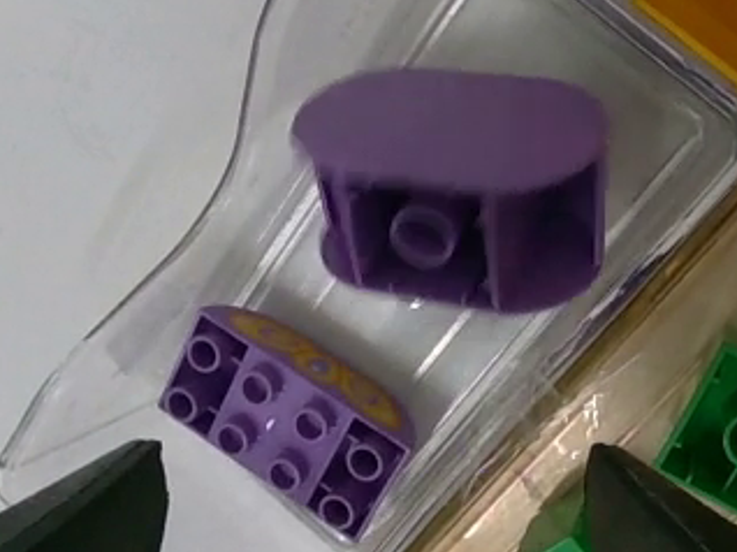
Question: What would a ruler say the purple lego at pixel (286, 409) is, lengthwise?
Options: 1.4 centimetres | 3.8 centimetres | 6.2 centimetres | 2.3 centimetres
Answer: 6.2 centimetres

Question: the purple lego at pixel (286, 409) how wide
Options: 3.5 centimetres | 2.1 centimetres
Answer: 3.5 centimetres

